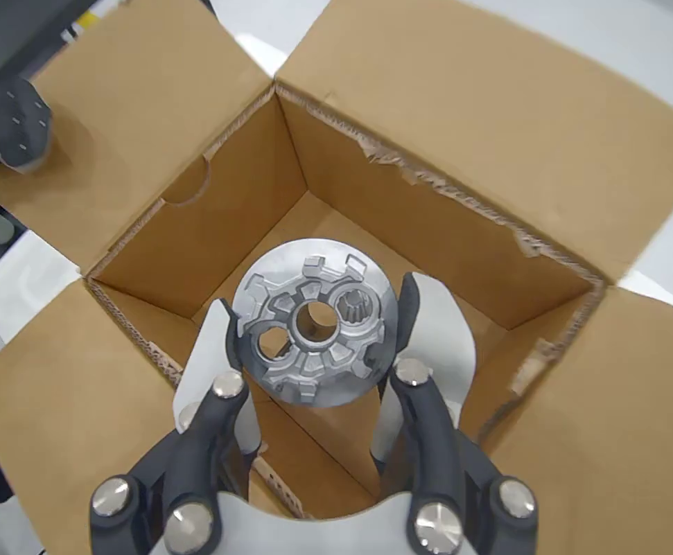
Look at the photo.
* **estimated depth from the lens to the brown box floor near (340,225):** 0.408 m
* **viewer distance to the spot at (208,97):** 0.276 m
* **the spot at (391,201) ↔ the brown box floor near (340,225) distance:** 0.118 m
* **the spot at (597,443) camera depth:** 0.169 m
